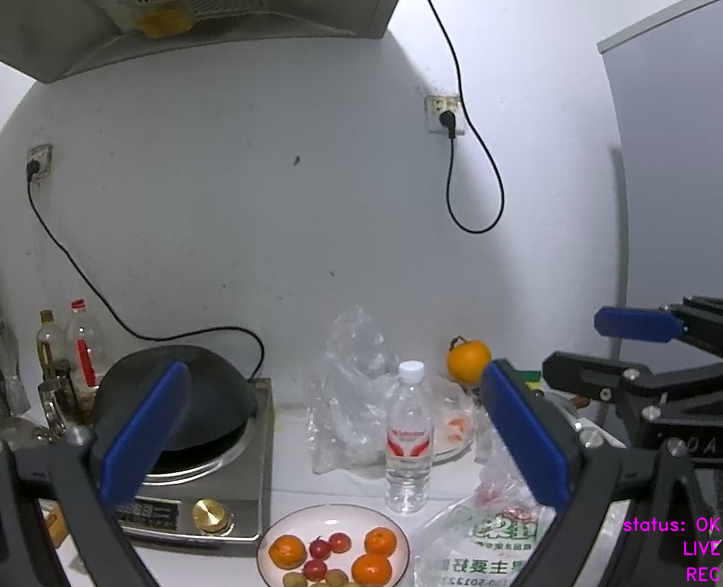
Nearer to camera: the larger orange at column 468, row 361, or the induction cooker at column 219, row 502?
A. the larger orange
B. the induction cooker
B. the induction cooker
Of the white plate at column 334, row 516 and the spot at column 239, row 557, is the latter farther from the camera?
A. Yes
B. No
B. No
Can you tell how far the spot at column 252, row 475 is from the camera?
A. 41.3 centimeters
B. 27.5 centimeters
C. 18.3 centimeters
A. 41.3 centimeters
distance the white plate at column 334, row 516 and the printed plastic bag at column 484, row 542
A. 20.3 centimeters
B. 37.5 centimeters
A. 20.3 centimeters
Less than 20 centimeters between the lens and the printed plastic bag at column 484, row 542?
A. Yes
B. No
B. No
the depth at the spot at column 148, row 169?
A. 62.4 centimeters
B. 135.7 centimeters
A. 62.4 centimeters
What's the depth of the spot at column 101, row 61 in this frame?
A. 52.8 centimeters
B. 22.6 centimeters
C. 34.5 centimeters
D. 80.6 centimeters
A. 52.8 centimeters
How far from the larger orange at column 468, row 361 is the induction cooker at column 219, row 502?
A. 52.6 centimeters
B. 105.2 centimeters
A. 52.6 centimeters
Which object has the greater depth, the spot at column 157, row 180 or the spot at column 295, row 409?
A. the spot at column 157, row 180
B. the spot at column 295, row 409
B. the spot at column 295, row 409
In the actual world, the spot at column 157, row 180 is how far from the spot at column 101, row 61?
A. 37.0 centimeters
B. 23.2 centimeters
A. 37.0 centimeters
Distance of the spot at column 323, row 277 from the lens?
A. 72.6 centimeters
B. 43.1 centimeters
A. 72.6 centimeters
